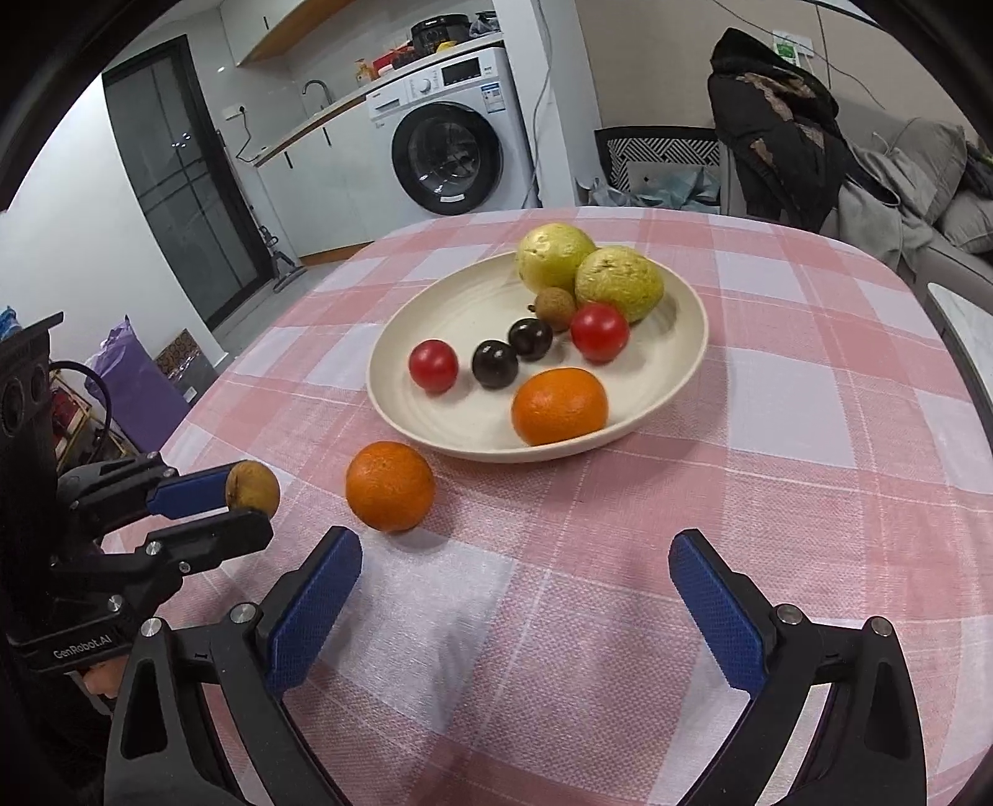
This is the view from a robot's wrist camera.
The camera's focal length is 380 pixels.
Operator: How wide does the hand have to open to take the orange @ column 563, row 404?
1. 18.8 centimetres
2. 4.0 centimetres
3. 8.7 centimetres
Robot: 2
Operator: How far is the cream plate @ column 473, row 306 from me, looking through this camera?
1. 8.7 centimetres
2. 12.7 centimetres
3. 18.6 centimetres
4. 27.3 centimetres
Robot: 4
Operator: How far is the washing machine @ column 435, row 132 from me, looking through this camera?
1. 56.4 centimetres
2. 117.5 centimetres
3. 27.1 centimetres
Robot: 2
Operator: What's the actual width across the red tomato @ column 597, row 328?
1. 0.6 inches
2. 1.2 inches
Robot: 2
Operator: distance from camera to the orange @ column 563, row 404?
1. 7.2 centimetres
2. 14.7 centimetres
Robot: 2
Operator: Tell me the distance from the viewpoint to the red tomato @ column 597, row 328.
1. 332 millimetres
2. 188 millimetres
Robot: 2
